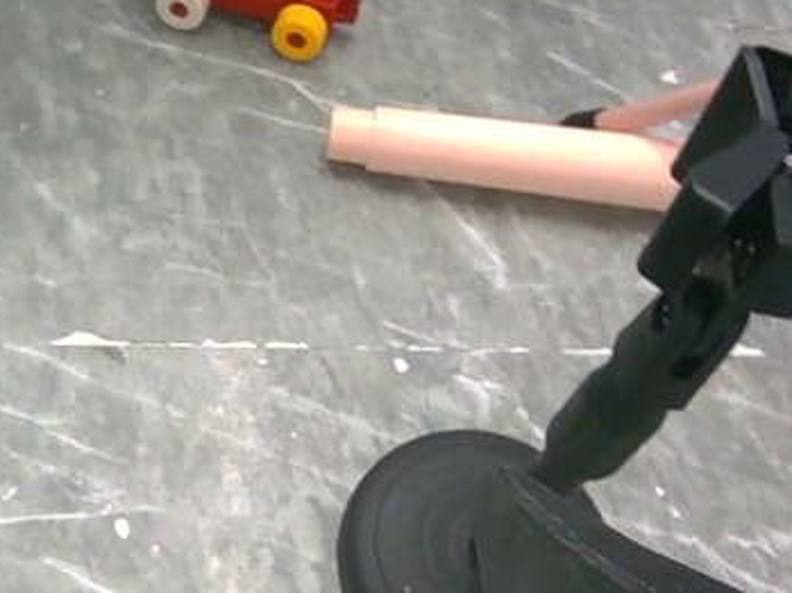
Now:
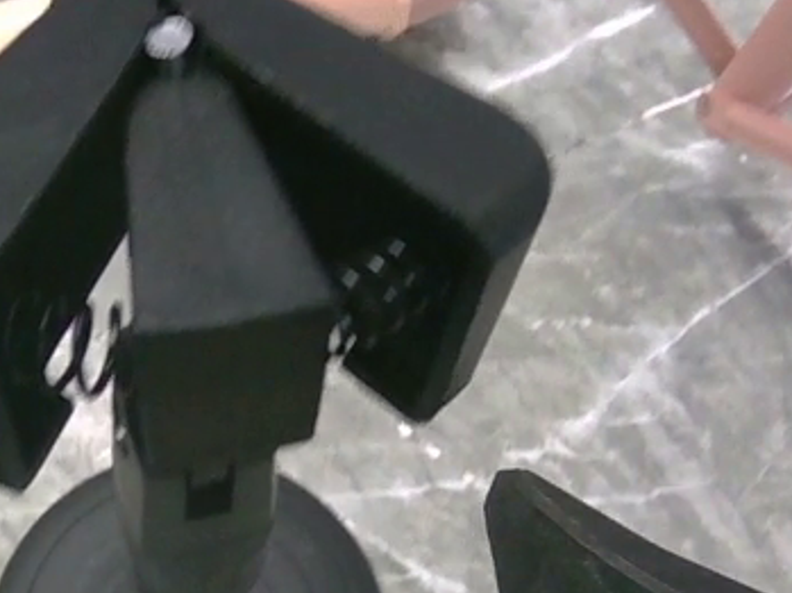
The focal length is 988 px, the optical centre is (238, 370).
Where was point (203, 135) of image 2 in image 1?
out of view
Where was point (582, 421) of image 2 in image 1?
[788, 537]
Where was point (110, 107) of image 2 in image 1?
[771, 175]
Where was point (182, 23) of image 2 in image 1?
out of view
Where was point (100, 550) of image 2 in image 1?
[442, 476]
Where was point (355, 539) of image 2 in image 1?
hidden
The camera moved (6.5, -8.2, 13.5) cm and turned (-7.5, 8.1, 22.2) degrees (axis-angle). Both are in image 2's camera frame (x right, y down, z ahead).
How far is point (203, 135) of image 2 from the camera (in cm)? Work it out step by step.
In image 1: out of view, so can't triangulate
Depth ≈ 7.4 cm
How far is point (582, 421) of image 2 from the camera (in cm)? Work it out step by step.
In image 1: (788, 537)
Lens distortion: small
Corrected for the turn = (788, 537) rotated by (7.5, -8.1, -22.2) degrees = (617, 223)
Disparity in y = 223 - 421 = -198 px
Pixels from centre = 223 - 370 = -147 px
Depth = (focal length × move down - pixels from centre × move ahead) / disparity = (988 × (-8.2) - (-147) × 13.5) / (-198) = (-8101.6 - (-1984.5)) / (-198) = -6117.1 / (-198) = 30.9 cm
